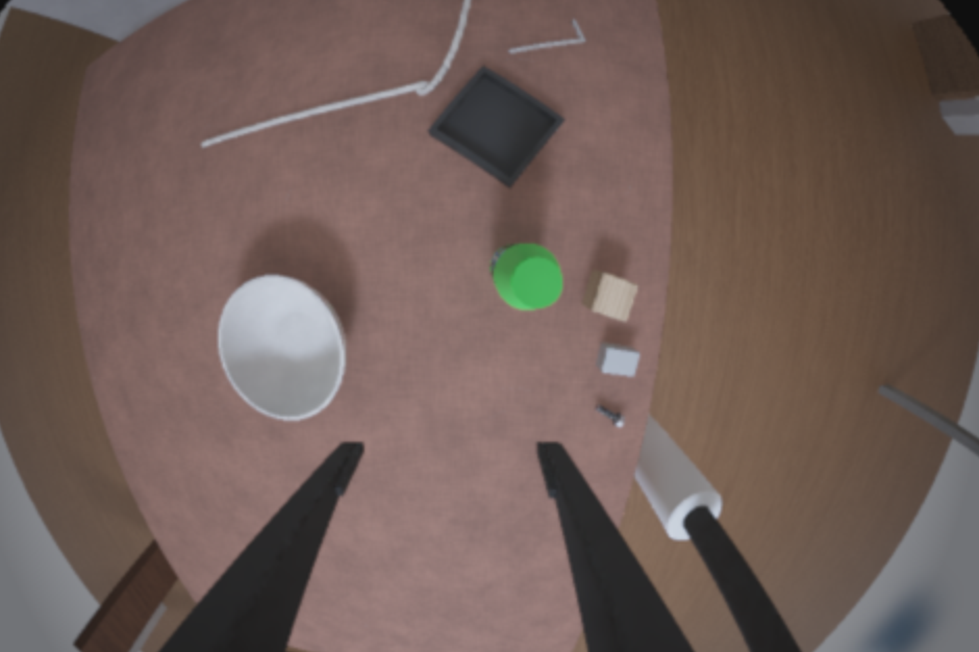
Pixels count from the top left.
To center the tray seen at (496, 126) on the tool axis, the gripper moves 1.2 in right and 7.3 in up.
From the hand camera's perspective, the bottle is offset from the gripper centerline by 2.1 in up.
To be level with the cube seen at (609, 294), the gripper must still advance 7.8 in.
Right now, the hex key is 14.9 in from the gripper tips.
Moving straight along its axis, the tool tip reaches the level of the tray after 9.2 in.
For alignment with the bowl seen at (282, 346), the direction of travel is left.
